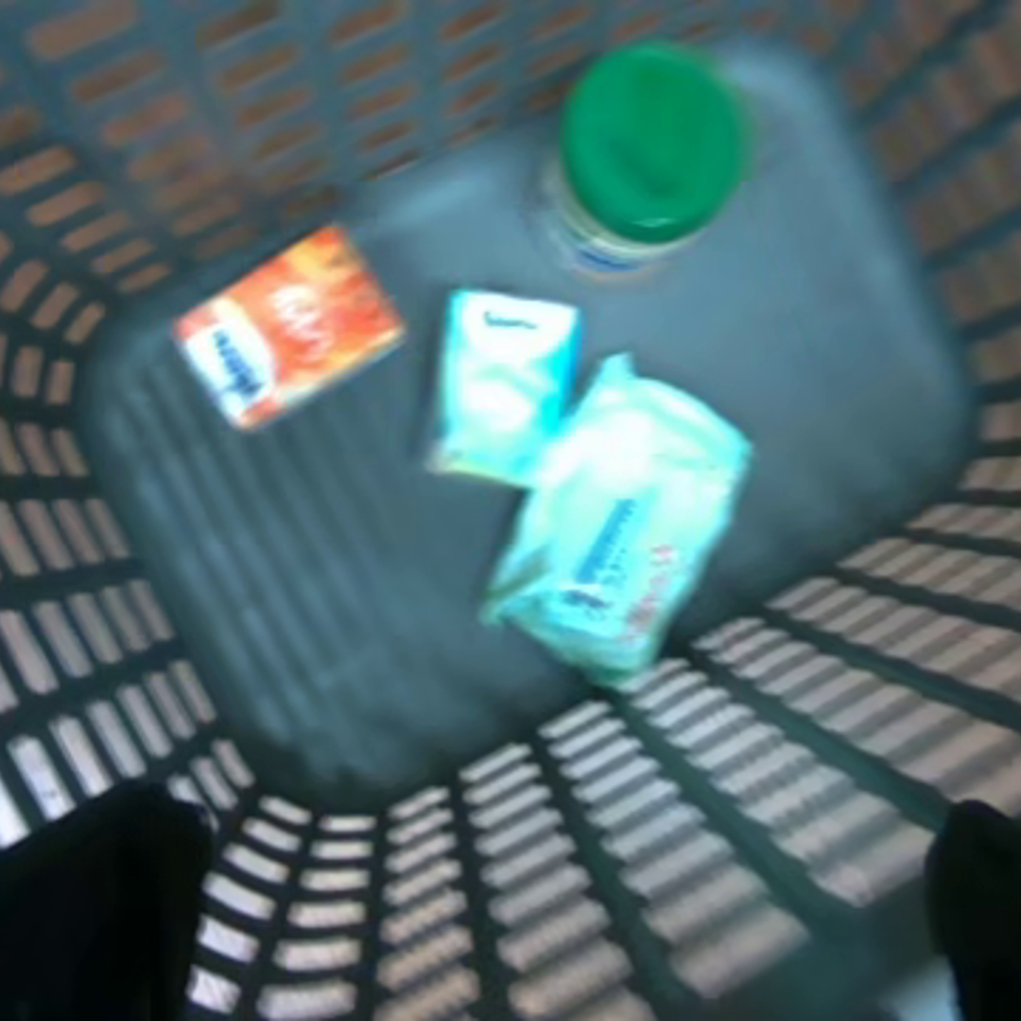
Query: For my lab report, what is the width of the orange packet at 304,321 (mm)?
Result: 52mm, roughly.
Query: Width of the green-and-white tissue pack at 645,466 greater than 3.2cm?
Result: yes
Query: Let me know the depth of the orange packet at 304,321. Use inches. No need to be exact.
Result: 14in.
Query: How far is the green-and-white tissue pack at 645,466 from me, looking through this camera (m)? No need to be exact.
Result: Maybe 0.38m.
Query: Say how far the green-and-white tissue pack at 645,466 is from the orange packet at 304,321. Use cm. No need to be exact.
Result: Roughly 15cm in a straight line.
